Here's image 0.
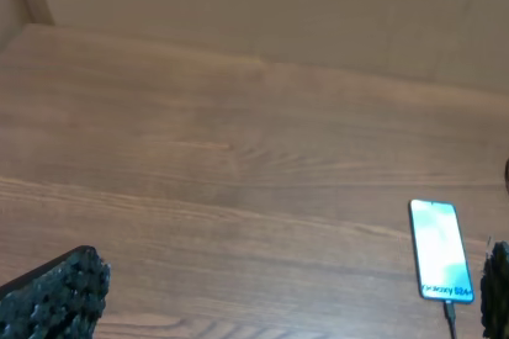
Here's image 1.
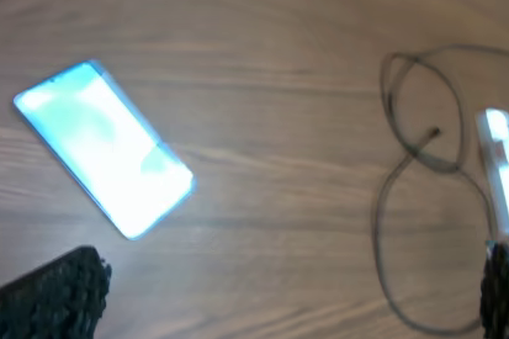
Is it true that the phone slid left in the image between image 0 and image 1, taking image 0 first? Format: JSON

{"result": "yes"}

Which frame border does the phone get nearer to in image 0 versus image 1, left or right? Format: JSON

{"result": "right"}

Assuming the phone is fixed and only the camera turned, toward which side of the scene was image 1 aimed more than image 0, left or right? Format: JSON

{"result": "right"}

